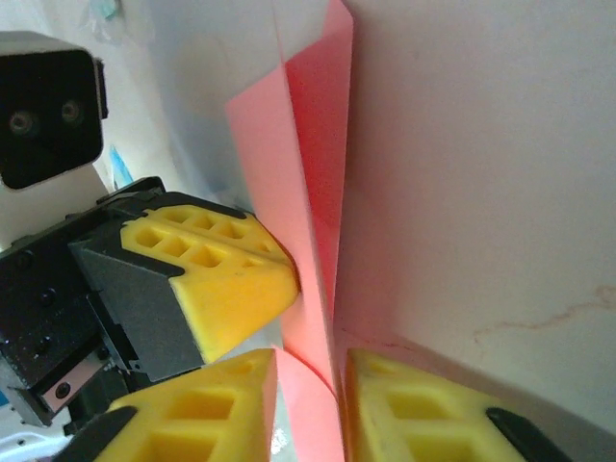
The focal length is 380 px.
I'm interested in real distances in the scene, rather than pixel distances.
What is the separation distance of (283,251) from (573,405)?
0.091 metres

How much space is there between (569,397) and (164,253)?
11.3cm

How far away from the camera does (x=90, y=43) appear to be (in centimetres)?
37.2

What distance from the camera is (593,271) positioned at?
57 millimetres

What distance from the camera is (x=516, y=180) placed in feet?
0.205

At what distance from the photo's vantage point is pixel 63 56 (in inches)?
4.95

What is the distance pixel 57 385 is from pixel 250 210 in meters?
0.098

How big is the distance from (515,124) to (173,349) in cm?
11.9

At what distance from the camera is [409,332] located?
0.099m

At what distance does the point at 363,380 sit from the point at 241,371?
0.083 ft

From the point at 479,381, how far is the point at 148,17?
22.0 cm

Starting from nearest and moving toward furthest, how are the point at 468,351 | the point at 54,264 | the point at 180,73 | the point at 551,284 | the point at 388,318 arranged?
the point at 551,284
the point at 468,351
the point at 388,318
the point at 54,264
the point at 180,73

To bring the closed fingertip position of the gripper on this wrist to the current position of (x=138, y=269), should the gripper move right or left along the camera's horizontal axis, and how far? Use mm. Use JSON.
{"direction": "left", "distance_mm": 54}

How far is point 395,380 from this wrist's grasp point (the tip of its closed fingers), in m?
0.027

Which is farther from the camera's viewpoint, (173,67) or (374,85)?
(173,67)

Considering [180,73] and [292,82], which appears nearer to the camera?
[292,82]

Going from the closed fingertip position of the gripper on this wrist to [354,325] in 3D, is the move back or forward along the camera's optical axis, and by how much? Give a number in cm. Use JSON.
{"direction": "forward", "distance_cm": 2.7}

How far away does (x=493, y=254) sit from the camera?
7.1cm

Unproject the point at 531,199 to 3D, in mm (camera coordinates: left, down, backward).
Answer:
(-37, -5, -61)

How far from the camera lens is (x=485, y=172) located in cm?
6.7

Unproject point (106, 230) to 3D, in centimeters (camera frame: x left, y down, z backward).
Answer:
(7.4, 0.0, -13.9)

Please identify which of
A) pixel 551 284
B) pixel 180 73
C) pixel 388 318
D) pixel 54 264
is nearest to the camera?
pixel 551 284

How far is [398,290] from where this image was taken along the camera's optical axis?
0.097m

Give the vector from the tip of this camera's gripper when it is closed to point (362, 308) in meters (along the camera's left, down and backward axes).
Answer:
(-0.016, -0.010, -0.020)

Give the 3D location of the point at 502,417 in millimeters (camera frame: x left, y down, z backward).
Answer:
(-32, 30, -61)

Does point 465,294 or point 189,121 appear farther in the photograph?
point 189,121

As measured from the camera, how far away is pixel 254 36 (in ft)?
0.381
